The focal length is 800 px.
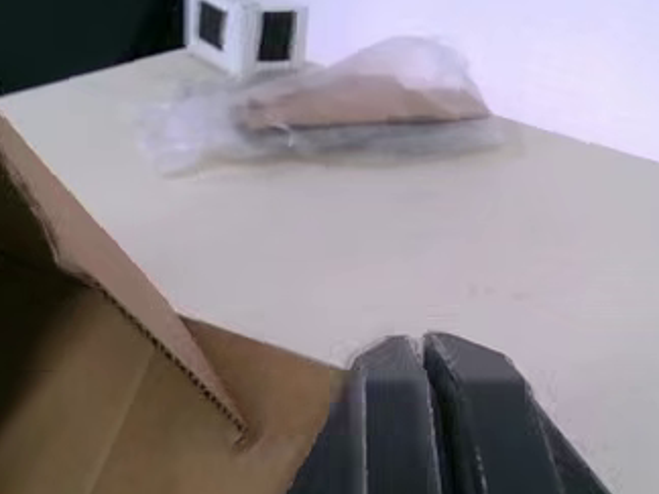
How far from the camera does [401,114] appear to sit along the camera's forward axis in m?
0.679

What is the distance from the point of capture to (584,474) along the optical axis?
68mm

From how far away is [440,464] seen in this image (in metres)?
0.068

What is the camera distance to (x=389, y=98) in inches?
27.09

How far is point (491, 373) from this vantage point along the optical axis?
80 mm
